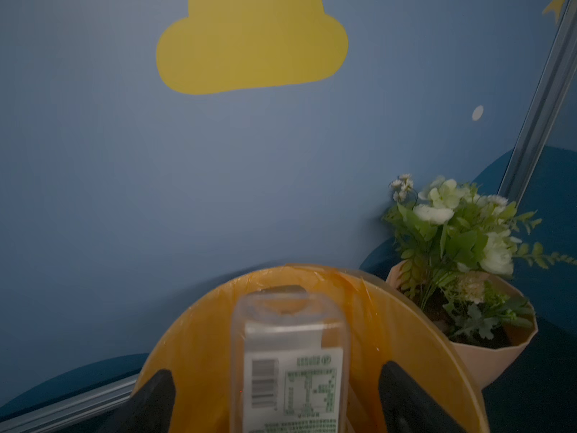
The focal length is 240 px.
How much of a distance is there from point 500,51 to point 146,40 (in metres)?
0.55

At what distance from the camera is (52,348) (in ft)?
1.08

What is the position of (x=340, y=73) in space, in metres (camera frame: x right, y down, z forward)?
(0.070, -0.181, 0.358)

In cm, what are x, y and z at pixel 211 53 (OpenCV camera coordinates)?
(-8.8, -17.0, 28.4)

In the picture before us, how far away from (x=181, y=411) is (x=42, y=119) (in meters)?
0.31

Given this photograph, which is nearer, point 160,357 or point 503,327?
point 160,357

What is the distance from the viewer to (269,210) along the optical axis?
390mm

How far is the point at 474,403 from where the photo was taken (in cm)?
16.6

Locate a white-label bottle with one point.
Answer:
(289, 352)

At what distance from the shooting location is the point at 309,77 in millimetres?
342

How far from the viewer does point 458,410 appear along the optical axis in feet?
0.57

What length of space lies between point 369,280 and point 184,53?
12.16 inches

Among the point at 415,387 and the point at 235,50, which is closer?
the point at 415,387

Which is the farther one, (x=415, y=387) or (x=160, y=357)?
(x=160, y=357)

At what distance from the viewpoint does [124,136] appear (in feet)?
0.90

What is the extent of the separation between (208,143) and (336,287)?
0.763 ft

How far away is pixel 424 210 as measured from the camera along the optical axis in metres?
0.39

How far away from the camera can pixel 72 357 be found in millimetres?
349
